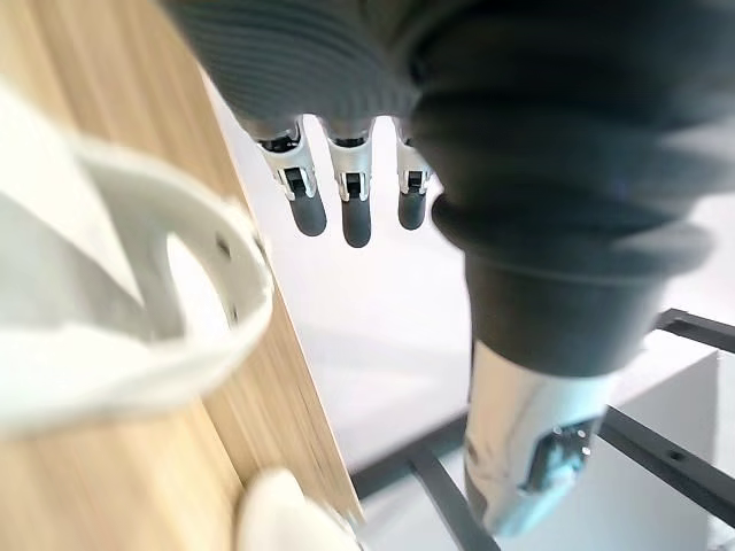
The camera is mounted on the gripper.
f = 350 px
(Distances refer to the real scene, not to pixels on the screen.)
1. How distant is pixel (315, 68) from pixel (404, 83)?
0.7 inches
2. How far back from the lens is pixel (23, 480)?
3.6 inches
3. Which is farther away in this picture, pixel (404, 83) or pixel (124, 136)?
pixel (124, 136)
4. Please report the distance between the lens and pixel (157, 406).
4.7 inches
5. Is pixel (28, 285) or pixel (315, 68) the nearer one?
pixel (315, 68)
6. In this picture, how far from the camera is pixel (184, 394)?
4.8 inches
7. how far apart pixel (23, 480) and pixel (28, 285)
2.5 inches
